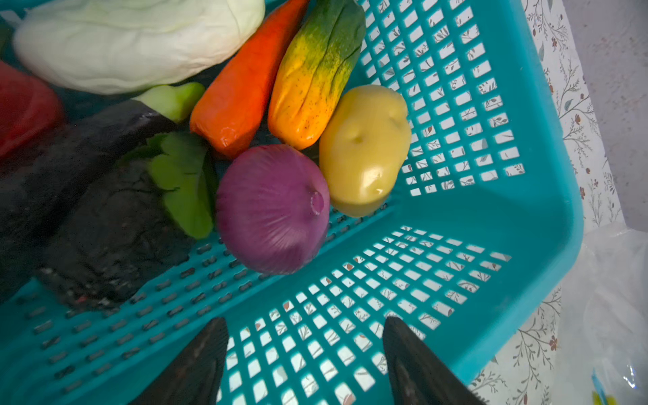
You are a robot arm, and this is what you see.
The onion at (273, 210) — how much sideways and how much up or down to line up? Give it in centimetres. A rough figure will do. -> 1 centimeter to the left, 3 centimeters up
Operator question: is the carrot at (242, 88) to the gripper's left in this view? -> Yes
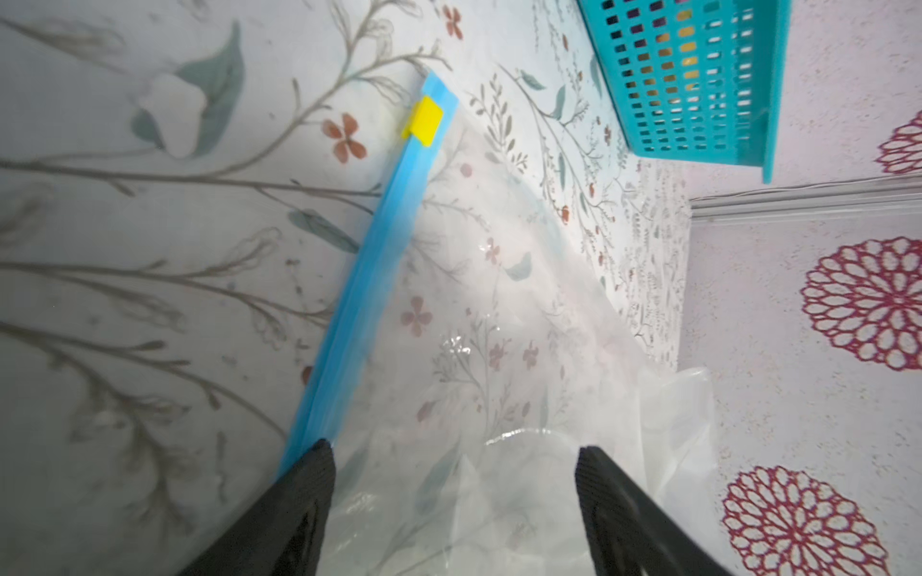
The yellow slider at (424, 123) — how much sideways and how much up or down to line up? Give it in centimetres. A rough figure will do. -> 1 centimeter to the left, 8 centimeters up
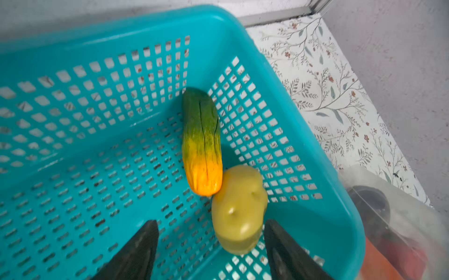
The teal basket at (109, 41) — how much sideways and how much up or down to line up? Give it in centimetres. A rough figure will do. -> 7 centimeters to the left, 10 centimeters up
